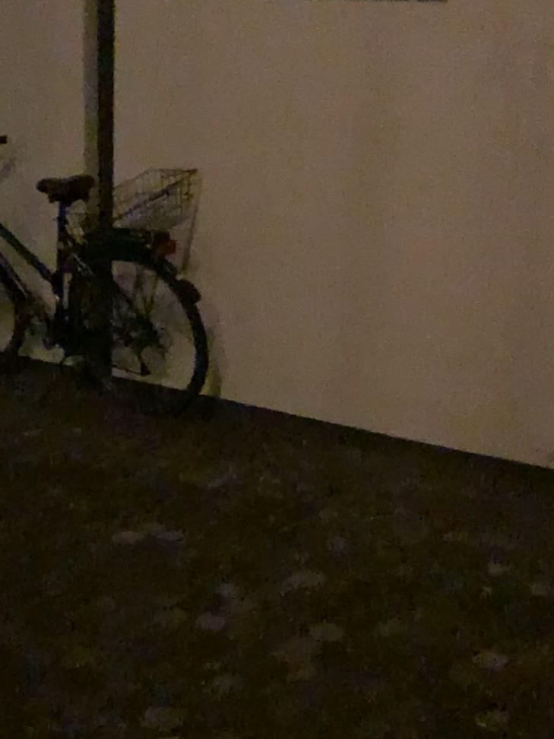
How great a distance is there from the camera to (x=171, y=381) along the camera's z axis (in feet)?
15.1

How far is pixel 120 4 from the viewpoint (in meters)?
4.66

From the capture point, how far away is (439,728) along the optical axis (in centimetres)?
254

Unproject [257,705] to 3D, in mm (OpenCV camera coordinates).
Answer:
(-43, 746, 2631)

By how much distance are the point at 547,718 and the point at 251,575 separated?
0.98 metres

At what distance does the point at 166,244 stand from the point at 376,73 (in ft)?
3.68

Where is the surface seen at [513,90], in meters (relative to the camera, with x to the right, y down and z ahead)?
(0.70, -0.82, 3.72)

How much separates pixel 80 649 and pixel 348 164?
200 cm

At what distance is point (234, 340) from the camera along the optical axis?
15.2 ft

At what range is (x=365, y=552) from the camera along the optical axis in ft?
11.3

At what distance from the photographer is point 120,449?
4.36 meters

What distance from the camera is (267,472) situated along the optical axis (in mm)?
4098

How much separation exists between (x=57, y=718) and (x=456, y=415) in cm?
197

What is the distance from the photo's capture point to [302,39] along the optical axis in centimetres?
417

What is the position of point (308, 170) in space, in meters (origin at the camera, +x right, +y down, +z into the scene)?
(0.10, -0.69, 4.26)

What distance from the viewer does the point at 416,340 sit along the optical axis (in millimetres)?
4131
